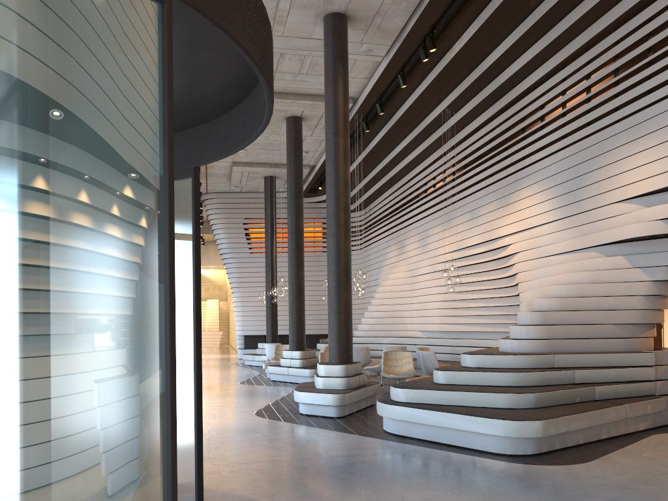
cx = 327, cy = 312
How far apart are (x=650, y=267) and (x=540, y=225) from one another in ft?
8.05

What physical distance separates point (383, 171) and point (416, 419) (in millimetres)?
11181

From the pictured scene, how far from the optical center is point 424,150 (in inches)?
541

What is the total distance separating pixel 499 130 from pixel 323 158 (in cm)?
659

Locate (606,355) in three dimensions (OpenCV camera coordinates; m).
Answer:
(3.42, 0.52, 7.06)

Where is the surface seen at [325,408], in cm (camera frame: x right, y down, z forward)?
(-2, 134, 809)

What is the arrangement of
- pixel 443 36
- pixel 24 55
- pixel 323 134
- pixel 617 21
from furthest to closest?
pixel 323 134, pixel 443 36, pixel 617 21, pixel 24 55

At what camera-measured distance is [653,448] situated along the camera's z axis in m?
5.86

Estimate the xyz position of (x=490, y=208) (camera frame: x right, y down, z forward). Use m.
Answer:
(3.15, -2.01, 11.07)

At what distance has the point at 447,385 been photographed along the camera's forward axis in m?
6.93

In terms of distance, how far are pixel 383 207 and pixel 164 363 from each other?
1699cm

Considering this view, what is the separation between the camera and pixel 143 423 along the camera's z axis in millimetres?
1787

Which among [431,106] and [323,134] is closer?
[431,106]

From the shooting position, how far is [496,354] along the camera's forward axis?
23.3 ft

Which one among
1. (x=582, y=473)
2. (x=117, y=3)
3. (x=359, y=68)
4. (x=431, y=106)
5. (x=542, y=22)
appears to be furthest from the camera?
(x=431, y=106)

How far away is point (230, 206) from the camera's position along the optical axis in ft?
69.2

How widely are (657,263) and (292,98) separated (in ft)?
25.8

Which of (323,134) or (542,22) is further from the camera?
(323,134)

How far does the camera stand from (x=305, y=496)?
174 inches

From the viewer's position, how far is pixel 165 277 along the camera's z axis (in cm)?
186

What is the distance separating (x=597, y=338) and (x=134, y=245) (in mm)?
7325

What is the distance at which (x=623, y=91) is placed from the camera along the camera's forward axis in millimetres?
7586

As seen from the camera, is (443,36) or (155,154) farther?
(443,36)
